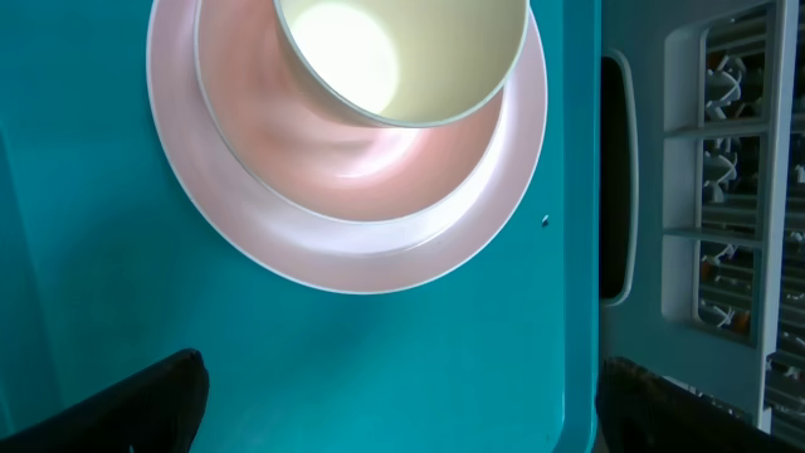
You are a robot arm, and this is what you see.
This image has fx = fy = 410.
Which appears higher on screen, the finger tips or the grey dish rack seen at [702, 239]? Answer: The grey dish rack seen at [702, 239].
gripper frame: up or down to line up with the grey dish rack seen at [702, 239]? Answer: down
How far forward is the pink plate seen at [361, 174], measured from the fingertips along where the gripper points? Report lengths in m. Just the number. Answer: 0.122
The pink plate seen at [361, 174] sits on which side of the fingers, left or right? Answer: left
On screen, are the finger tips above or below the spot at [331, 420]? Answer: Above.
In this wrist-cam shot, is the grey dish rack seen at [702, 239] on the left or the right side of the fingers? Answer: right
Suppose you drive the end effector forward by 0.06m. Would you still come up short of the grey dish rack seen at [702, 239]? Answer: Yes.
